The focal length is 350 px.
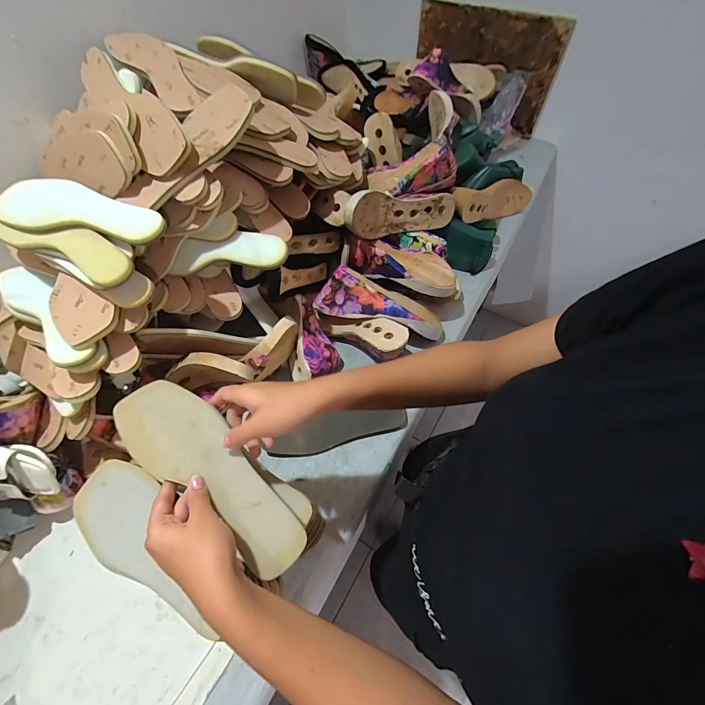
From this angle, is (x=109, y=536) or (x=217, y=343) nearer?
(x=109, y=536)

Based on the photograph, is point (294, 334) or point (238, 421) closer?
point (238, 421)

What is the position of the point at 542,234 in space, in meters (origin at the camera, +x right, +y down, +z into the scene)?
(0.648, -0.402, 1.192)

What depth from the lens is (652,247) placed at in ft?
4.21

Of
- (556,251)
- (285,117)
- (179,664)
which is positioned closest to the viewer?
(179,664)

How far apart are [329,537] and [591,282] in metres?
1.32

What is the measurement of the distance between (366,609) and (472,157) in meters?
1.31

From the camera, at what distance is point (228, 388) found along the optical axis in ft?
1.22

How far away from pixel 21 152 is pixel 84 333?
34.5cm

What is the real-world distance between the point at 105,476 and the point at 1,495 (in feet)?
0.65

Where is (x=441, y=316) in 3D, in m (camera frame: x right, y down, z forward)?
(0.176, -0.072, 0.696)

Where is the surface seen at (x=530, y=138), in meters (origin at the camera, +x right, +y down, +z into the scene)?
(0.514, -0.617, 1.010)

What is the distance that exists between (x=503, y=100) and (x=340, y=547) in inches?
42.56

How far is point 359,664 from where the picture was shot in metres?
0.28

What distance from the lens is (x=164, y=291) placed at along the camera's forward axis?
1.780 feet

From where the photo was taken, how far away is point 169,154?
44.9 centimetres

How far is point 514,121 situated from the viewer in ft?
3.21

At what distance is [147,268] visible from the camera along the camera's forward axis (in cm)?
53.4

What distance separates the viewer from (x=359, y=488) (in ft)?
1.79

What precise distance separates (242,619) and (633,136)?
1591 mm

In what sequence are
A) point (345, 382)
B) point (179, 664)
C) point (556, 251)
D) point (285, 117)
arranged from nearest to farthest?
point (345, 382), point (179, 664), point (285, 117), point (556, 251)

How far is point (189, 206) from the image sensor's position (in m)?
0.49

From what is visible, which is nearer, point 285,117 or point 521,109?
point 285,117
